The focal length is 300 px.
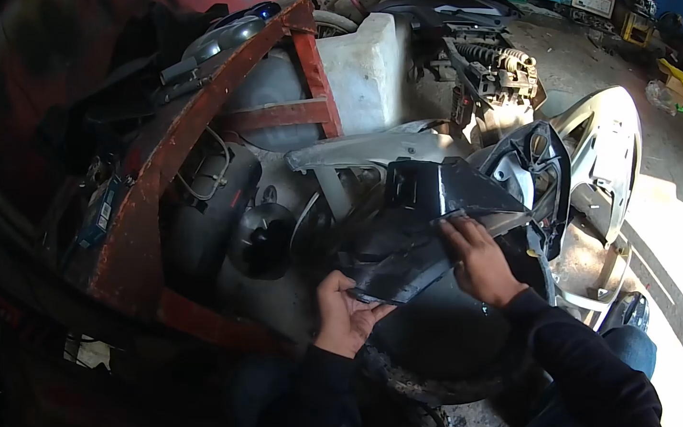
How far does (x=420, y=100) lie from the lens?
124.2cm

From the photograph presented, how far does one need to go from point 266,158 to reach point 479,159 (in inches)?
33.62

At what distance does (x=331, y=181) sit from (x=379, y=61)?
400 mm

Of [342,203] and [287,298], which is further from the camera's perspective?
[287,298]

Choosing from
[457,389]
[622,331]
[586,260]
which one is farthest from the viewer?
[586,260]

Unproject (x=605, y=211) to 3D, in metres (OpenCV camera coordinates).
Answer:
(0.952, -0.026, 0.753)

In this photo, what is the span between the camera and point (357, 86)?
89.5 centimetres

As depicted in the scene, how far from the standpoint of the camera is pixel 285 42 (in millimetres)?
824

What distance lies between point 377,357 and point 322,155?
0.538m

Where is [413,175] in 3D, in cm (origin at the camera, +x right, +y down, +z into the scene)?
(12.7, -6.9, 50.8)

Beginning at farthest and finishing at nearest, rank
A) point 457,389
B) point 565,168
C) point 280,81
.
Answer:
point 280,81 → point 565,168 → point 457,389

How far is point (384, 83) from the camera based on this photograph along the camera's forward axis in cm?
87.4

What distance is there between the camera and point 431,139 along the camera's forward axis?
87.5cm

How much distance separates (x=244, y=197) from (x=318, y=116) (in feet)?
1.178

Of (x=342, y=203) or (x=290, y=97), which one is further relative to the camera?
(x=290, y=97)

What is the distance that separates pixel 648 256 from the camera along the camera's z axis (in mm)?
620

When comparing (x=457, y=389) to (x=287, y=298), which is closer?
(x=457, y=389)

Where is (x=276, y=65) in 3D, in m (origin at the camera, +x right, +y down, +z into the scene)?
(-0.236, -0.499, 0.896)

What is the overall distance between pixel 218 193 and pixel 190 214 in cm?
10.9

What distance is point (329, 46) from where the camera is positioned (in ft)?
2.665

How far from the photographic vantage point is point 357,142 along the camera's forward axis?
827mm

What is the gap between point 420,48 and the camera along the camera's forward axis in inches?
52.30

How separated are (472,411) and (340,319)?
581 mm
